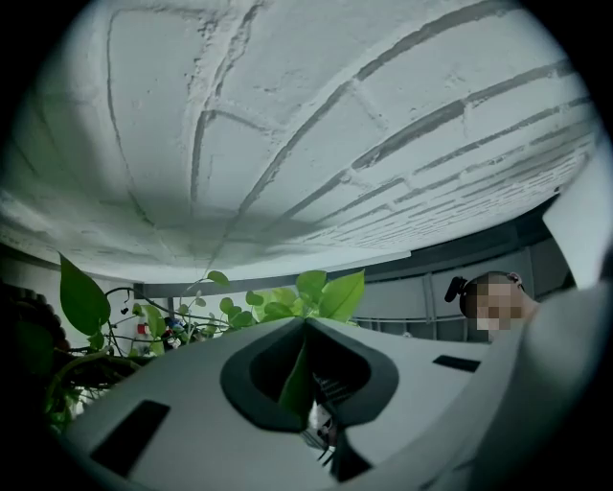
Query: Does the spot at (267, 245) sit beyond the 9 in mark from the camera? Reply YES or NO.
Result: YES
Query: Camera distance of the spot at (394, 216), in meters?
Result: ~0.298 m
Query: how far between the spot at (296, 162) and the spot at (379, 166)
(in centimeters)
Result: ~9.1 cm
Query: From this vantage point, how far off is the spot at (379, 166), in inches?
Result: ~5.4 in
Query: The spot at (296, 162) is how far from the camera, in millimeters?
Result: ~124 mm
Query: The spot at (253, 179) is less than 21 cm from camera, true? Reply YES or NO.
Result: YES
